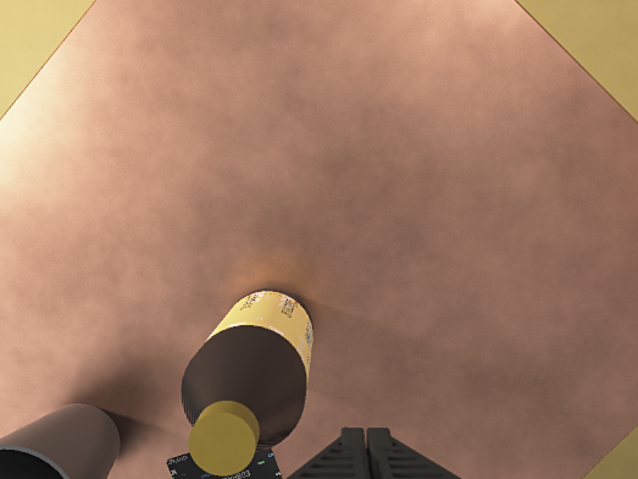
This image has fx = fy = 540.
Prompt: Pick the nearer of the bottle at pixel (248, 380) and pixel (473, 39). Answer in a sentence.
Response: The bottle at pixel (248, 380) is nearer.

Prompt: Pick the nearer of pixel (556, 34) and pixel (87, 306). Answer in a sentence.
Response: Pixel (87, 306) is nearer.

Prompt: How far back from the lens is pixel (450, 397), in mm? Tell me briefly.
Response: Somewhere near 430 millimeters.

